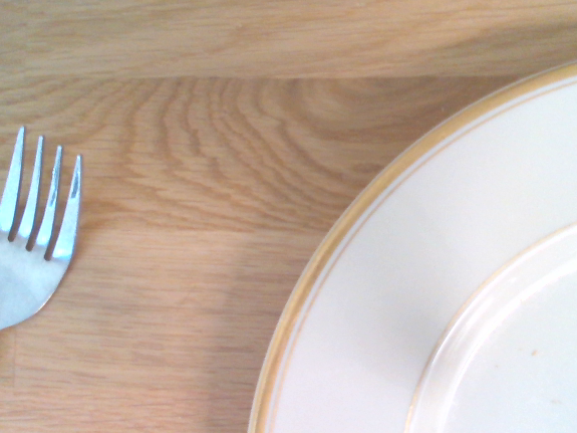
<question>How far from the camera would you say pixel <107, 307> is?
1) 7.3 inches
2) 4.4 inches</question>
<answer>1</answer>
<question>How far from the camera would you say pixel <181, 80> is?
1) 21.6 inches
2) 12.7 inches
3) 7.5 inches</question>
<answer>3</answer>
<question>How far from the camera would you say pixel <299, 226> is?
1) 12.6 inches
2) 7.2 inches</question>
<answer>2</answer>
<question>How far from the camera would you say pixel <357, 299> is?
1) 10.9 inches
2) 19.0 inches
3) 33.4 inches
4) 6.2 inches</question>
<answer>4</answer>
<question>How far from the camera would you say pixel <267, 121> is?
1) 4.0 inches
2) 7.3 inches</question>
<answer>2</answer>
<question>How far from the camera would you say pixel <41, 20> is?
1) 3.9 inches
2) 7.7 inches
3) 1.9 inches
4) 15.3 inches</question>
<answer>2</answer>
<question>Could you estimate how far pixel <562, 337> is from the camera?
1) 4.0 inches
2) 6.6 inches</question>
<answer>2</answer>
